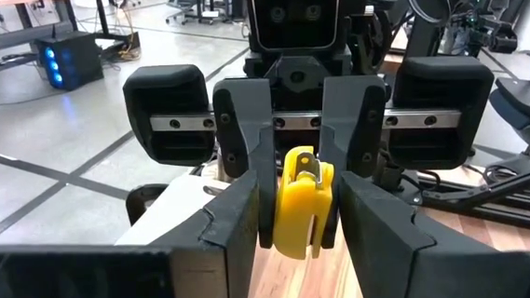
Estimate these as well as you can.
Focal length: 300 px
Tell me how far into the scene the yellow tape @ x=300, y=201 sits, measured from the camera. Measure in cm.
Approximately 9.4cm
